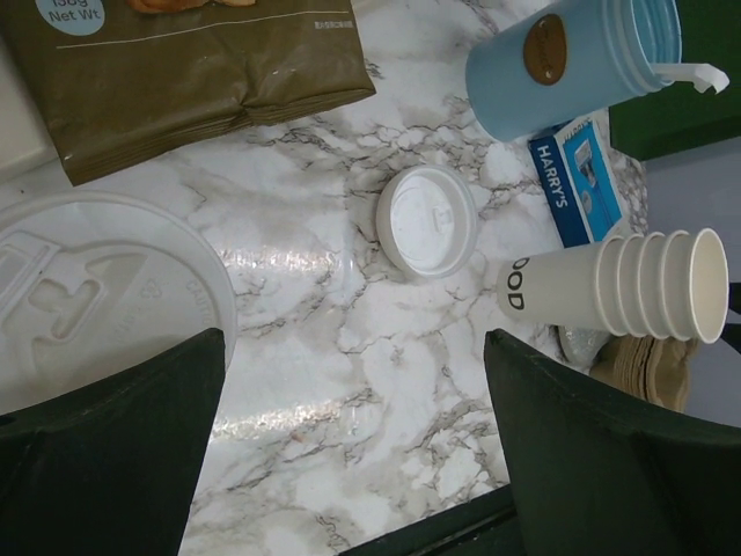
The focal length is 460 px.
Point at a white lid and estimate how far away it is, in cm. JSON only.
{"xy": [425, 217], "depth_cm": 37.1}
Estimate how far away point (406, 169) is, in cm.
36.7
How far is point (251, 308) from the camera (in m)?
0.300
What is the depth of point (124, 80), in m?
0.219
